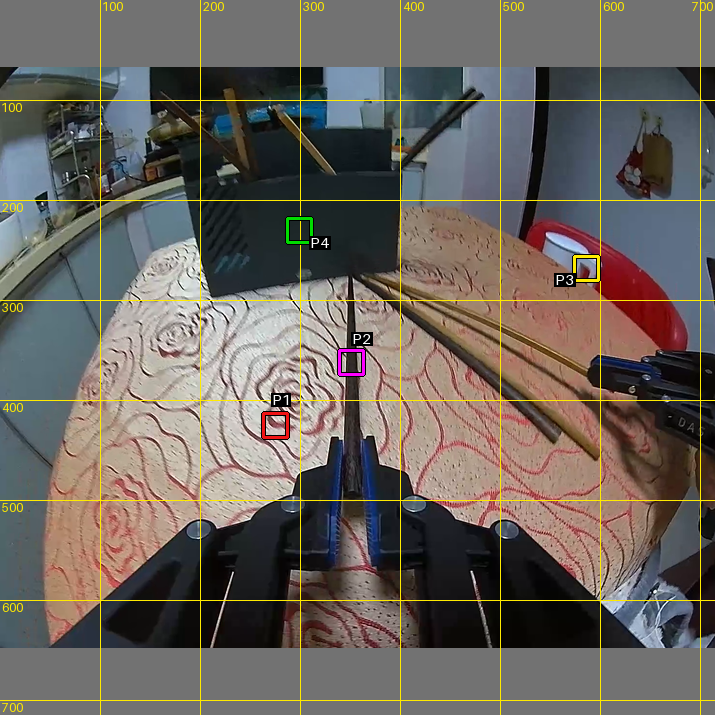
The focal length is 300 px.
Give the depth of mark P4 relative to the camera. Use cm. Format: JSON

{"value_cm": 26.8}

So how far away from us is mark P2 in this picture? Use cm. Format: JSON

{"value_cm": 20.1}

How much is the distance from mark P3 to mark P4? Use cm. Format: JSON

{"value_cm": 72.3}

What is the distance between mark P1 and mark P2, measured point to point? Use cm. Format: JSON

{"value_cm": 6.5}

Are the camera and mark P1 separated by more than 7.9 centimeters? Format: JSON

{"value": true}

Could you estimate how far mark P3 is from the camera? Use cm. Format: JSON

{"value_cm": 57.7}

